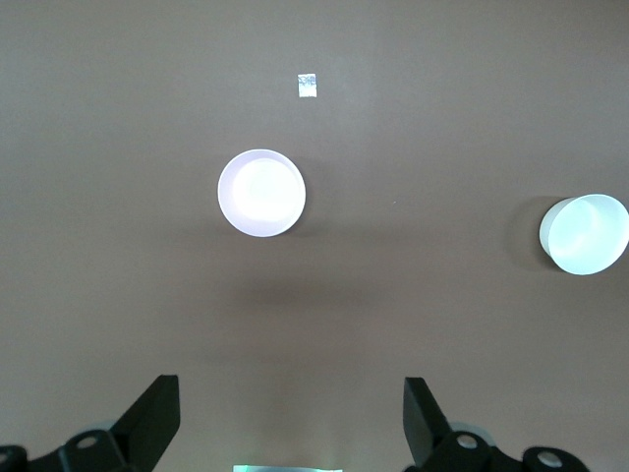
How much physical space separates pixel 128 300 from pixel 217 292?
142 mm

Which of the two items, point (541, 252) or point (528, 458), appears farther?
point (541, 252)

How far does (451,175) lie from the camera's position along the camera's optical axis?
555 mm

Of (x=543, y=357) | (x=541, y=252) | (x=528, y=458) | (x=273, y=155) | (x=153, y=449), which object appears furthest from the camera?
(x=543, y=357)

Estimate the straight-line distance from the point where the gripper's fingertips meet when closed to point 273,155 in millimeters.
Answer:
409

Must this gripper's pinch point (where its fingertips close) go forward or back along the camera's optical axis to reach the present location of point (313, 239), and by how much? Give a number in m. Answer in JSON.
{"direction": "forward", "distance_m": 0.412}

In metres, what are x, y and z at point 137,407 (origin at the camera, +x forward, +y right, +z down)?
(0.122, -0.058, 0.054)

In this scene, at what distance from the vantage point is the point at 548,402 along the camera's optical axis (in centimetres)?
65.0

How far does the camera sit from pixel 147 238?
0.571 metres

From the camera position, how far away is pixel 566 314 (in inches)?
24.08

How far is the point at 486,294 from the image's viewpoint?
600mm

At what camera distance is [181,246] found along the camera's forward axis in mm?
575

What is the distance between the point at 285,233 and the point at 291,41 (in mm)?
265

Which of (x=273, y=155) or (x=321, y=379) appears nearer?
(x=273, y=155)

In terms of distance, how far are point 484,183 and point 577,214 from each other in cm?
14.9

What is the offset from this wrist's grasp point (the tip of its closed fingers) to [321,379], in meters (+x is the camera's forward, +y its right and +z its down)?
(0.468, 0.018, 0.168)

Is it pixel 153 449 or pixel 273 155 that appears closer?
pixel 153 449

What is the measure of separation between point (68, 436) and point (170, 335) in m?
0.273

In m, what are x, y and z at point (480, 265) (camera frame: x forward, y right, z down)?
(0.588, 0.252, 0.038)

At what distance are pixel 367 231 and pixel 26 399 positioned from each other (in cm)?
63.2

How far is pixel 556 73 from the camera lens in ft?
1.715

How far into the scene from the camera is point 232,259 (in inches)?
22.87

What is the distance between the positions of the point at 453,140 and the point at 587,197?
203 mm

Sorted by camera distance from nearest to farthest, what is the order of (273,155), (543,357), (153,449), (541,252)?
(153,449)
(273,155)
(541,252)
(543,357)

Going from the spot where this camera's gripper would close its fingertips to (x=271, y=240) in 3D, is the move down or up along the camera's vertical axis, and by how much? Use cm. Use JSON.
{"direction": "up", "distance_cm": 6.2}

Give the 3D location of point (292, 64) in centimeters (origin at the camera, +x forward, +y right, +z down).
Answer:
(51.6, -3.4, -23.9)

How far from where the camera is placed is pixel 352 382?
2.082ft
